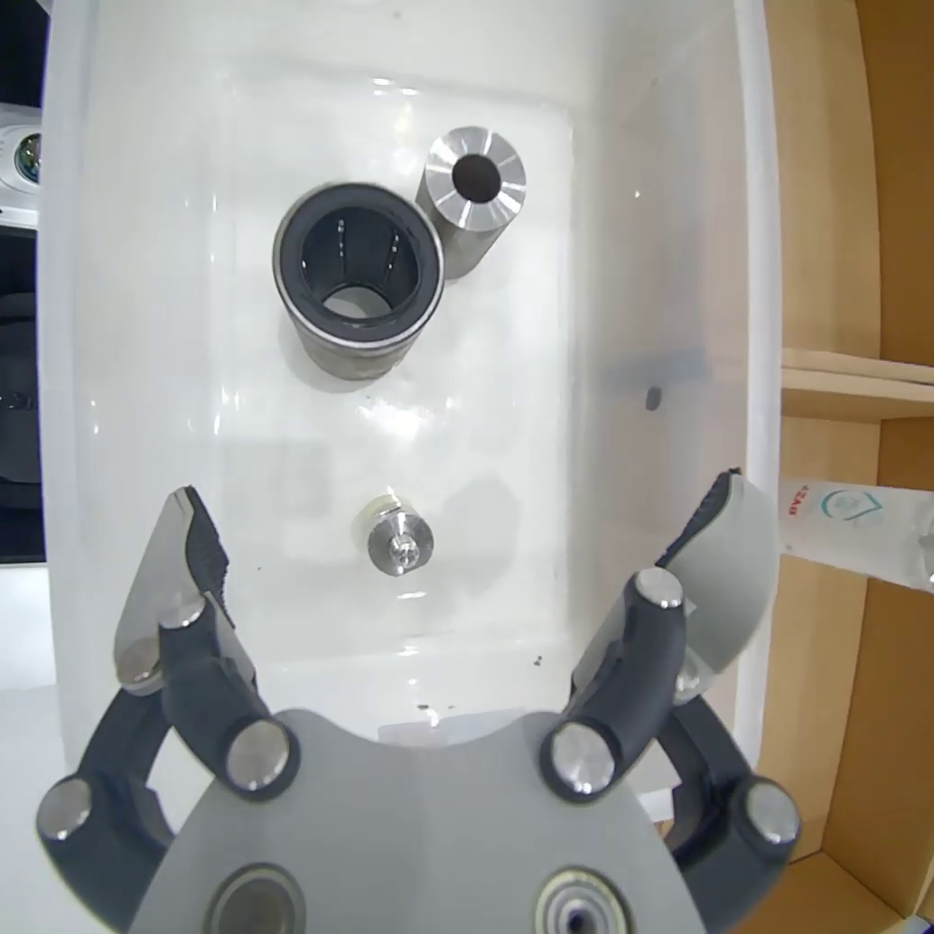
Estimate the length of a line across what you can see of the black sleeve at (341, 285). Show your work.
Physical size ≈ 5.1 cm
Edge pixels: (287, 310), (440, 241)
Size in the image = √((440 - 287)² + (310 - 241)²) = 168 px
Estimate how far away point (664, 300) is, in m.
0.16
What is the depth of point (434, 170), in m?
0.15
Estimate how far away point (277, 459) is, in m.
0.19
